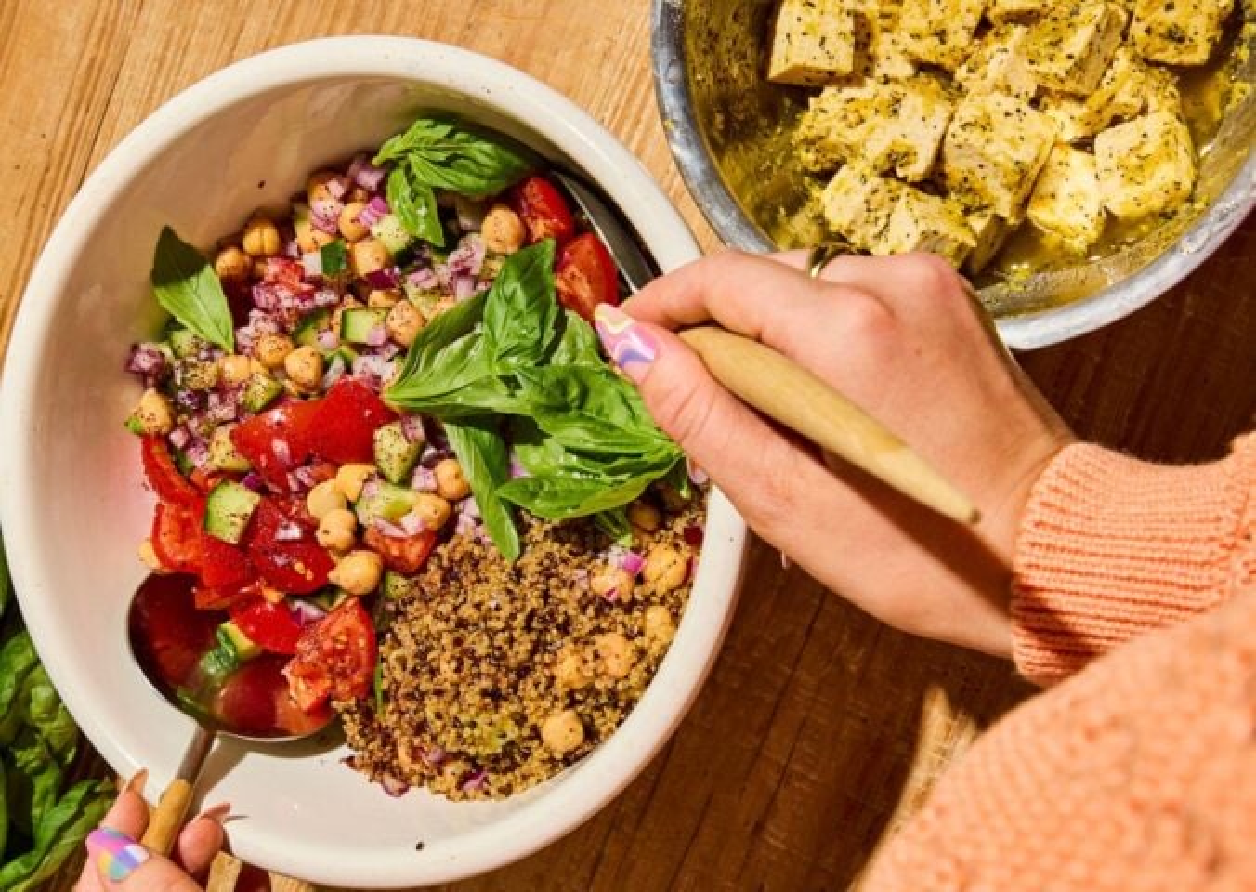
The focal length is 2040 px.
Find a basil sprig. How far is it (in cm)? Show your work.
Pixel: (534, 404)
Endpoints: (456, 307), (619, 508)
Span in the image = sqrt((619 - 456)^2 + (508 - 307)^2) = 259 px
True span: about 7.3 cm
Depth = focal length * true span / span in the image = 2040 * 7.3 / 259 = 57.5 cm
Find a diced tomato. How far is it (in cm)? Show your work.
Pixel: (335, 658)
Endpoints: (301, 708), (365, 610)
Span in the image = sqrt((365 - 301)^2 + (708 - 610)^2) = 117 px
True span: about 3.4 cm
Depth = focal length * true span / span in the image = 2040 * 3.4 / 117 = 59.3 cm
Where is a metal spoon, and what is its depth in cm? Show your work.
Pixel: (205, 694)
Endpoints: (168, 853), (171, 575)
Span in the image = sqrt((171 - 168)^2 + (853 - 575)^2) = 278 px
True span: about 8.2 cm
Depth = focal length * true span / span in the image = 2040 * 8.2 / 278 = 60.2 cm
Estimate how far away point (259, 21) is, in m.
0.645
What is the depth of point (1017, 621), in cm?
50.1
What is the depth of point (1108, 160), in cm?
58.5
